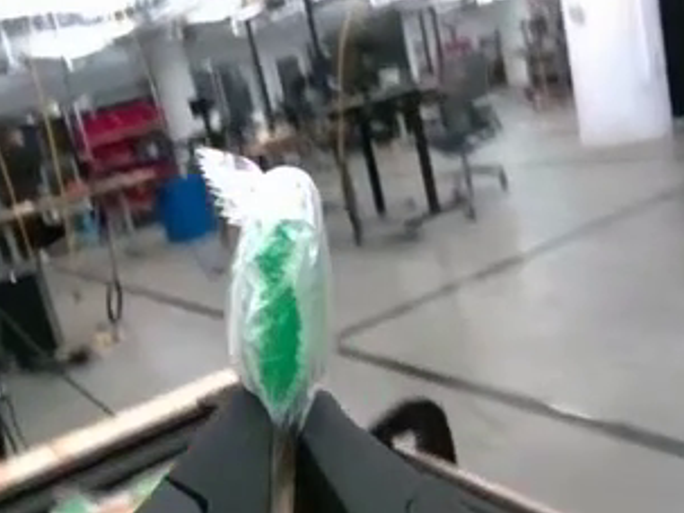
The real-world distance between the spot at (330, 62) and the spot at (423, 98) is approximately 0.67 m.
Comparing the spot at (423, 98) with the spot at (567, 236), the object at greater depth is the spot at (423, 98).
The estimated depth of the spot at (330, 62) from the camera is 4.98 m.
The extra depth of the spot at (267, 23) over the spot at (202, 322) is 1.55 m.
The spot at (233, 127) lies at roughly 5.74 m from the camera.
